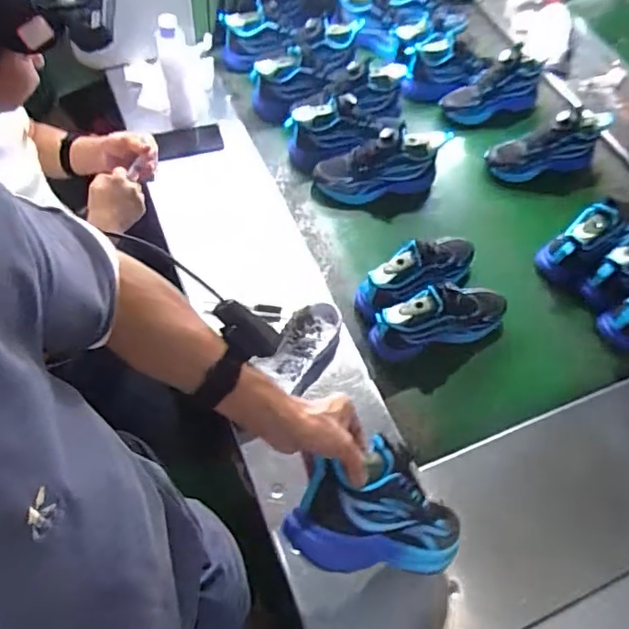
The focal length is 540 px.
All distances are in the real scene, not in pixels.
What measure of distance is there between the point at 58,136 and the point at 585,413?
104.5 cm

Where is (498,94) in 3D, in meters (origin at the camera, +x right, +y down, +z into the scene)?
(0.427, -0.510, 1.252)

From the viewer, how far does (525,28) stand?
1.53 metres

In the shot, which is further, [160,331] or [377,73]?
[377,73]

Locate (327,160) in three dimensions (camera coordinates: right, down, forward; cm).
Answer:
(2.8, -32.1, 112.0)

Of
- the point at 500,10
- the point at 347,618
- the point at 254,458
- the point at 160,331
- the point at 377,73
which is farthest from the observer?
the point at 500,10

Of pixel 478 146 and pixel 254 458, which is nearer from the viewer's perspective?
pixel 254 458

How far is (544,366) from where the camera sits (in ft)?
3.48

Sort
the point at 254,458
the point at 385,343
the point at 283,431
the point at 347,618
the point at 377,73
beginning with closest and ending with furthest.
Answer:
1. the point at 283,431
2. the point at 347,618
3. the point at 254,458
4. the point at 385,343
5. the point at 377,73

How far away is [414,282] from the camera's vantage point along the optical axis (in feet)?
3.07

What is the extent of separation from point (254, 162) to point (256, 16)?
393mm

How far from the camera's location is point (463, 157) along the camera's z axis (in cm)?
119.0

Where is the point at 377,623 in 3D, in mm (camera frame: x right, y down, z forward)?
(85, 415, 726)

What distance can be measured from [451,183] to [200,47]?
69.3cm

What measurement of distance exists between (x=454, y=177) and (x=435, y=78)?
0.30 m

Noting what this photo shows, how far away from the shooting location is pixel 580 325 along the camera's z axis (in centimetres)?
102.8

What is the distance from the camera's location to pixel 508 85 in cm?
124.5

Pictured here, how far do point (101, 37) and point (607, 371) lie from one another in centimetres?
98.5

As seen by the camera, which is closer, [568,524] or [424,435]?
[568,524]

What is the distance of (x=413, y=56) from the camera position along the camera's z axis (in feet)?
4.24

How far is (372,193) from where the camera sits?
1.11 m

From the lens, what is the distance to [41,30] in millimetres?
628

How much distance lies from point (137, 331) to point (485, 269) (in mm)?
803
